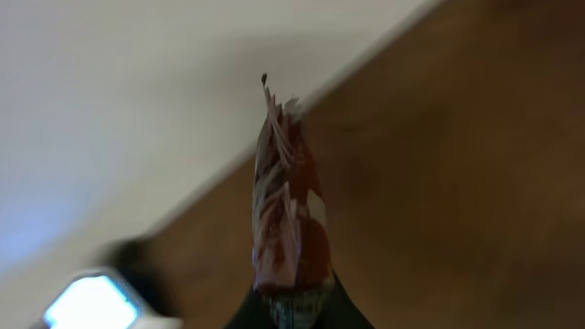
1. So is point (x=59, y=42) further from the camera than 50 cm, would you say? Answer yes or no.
no
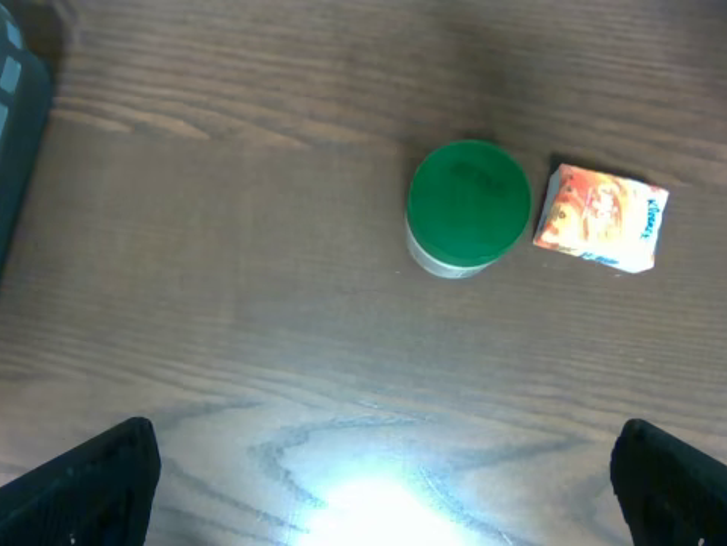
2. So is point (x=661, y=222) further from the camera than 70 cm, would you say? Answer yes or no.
no
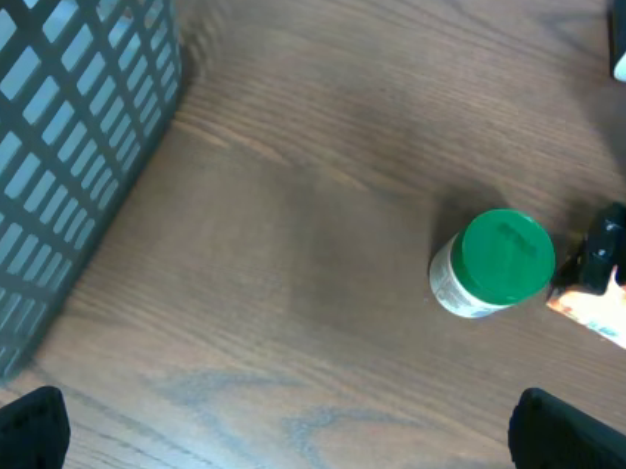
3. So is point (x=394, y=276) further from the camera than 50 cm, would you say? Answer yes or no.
no
